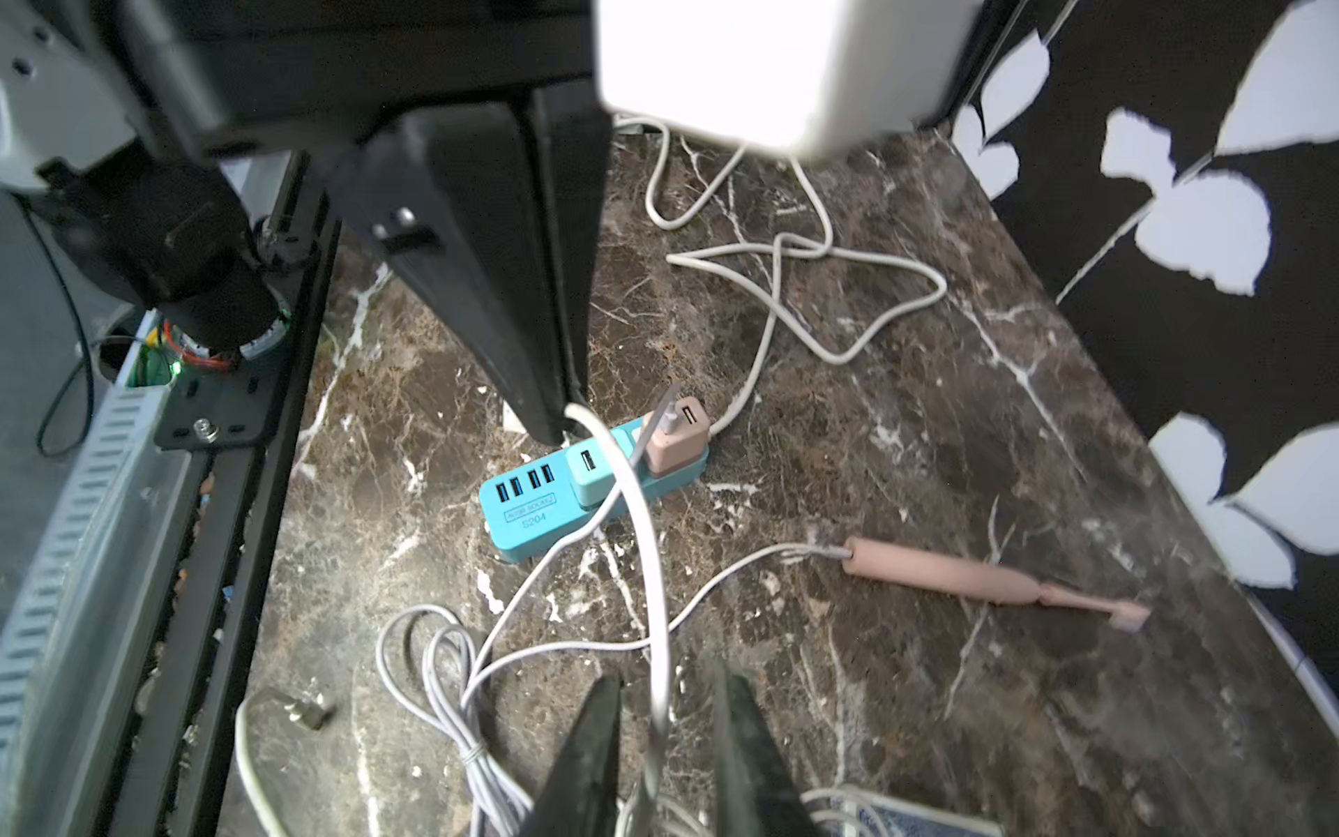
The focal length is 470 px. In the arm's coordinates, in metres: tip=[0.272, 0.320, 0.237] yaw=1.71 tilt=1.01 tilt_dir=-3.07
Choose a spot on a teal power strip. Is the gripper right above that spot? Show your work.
Teal power strip: at (541, 501)
Spot straight below the gripper: (657, 702)
Error right in the picture ≈ -0.062 m
Error up in the picture ≈ 0.117 m
Picture right, in the arm's axes = (cos(yaw), sin(yaw)) = (cos(1.71), sin(1.71)) = (-0.139, 0.990)
Picture up, in the arm's axes = (-sin(yaw), cos(yaw)) = (-0.990, -0.139)
Move = error right × picture right + error up × picture up = -0.062 × (-0.139, 0.990) + 0.117 × (-0.990, -0.139) = (-0.107, -0.078) m
New position = tip + move = (0.272, 0.320) + (-0.107, -0.078) = (0.165, 0.242) m
Distance to move = √((-0.107)² + (-0.078)²) = 0.132 m
Lined up (within 0.02 m)? 0.132 ≥ 0.02, so no
